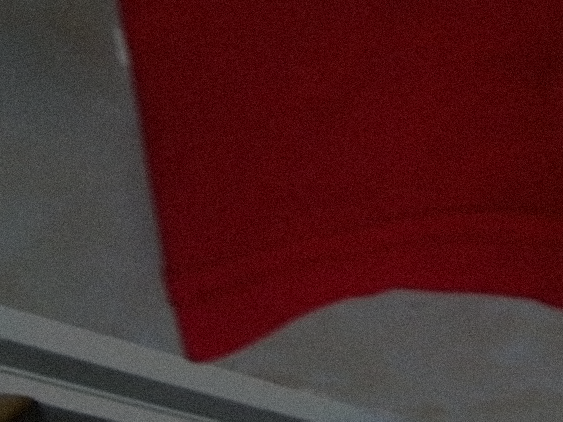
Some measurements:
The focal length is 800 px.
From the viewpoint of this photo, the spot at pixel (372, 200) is 14.0 cm away.
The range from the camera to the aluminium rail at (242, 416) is 17.9 cm.
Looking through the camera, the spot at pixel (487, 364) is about 18.0 cm away.
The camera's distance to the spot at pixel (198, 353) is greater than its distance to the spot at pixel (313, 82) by 2.3 cm.
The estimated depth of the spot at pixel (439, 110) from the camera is 13.2 cm.
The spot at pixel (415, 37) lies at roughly 12.5 cm from the camera.
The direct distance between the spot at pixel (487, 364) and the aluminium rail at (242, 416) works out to 5.5 cm.
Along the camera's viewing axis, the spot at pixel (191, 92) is 12.7 cm out.
